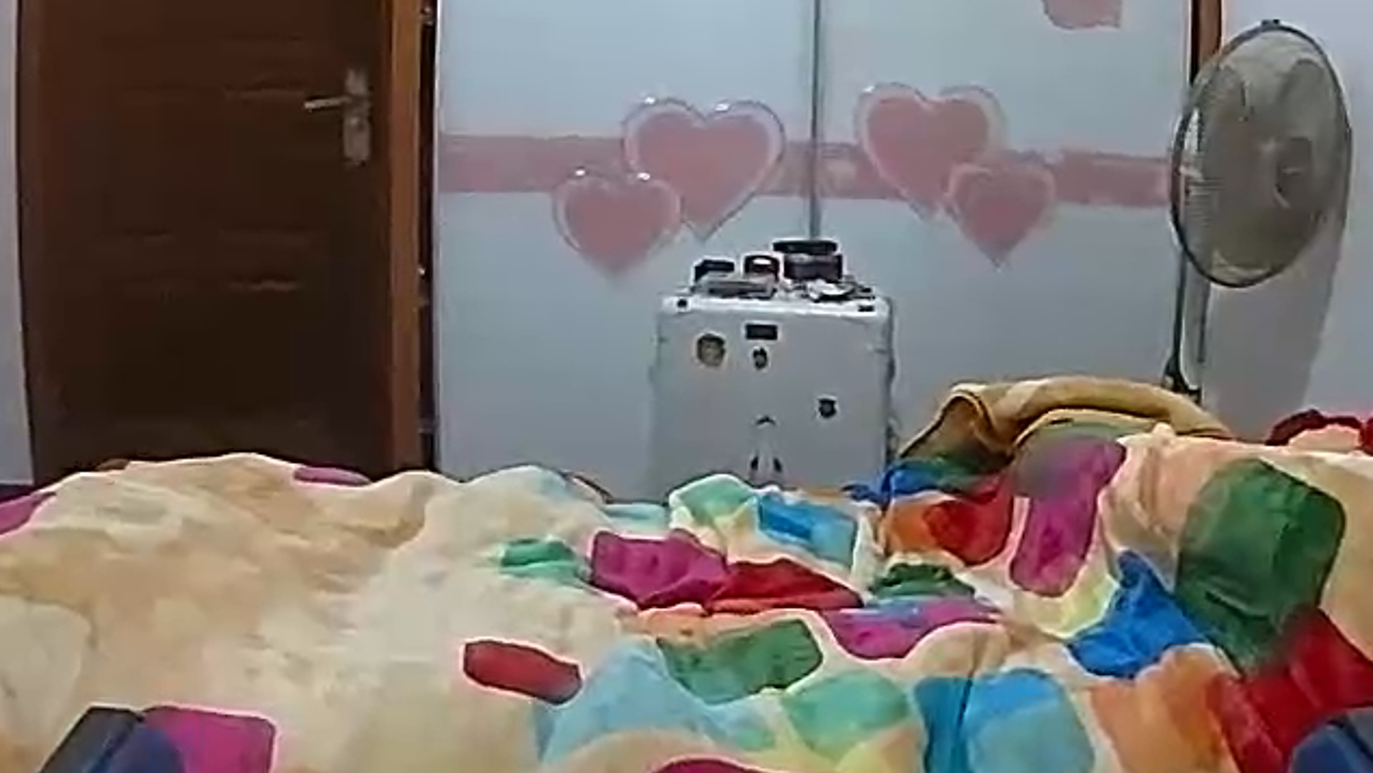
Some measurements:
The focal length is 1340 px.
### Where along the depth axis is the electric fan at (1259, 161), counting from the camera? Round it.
~1.98 metres

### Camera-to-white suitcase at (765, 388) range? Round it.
~2.04 metres

